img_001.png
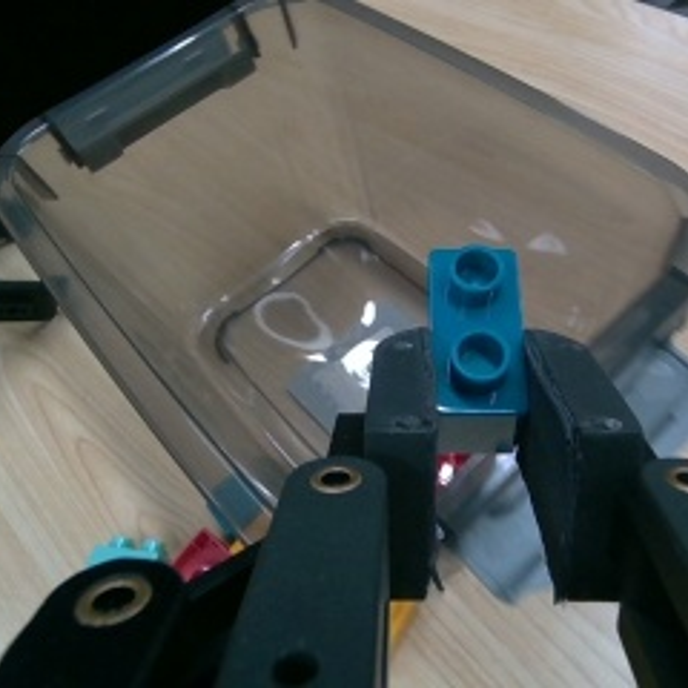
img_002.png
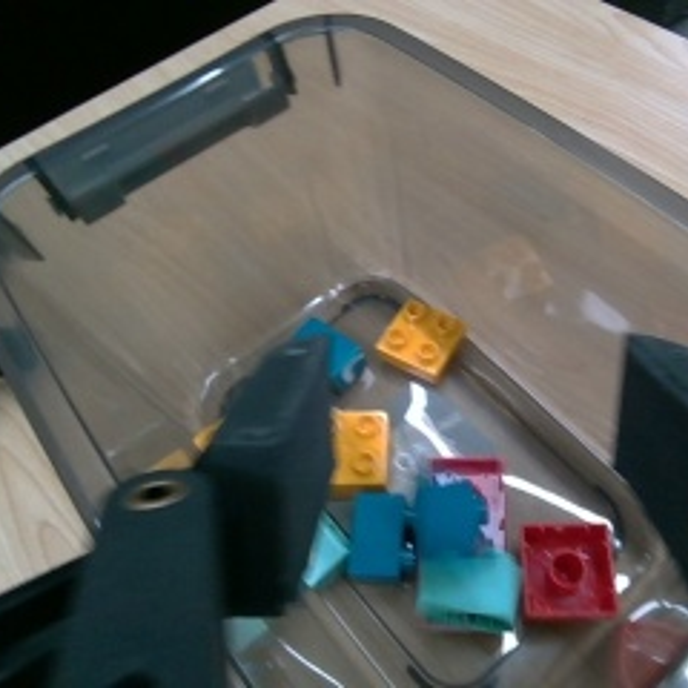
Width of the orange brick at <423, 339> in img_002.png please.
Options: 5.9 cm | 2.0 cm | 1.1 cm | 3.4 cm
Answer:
3.4 cm
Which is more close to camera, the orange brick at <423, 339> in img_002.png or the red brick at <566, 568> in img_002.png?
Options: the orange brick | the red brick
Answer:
the red brick
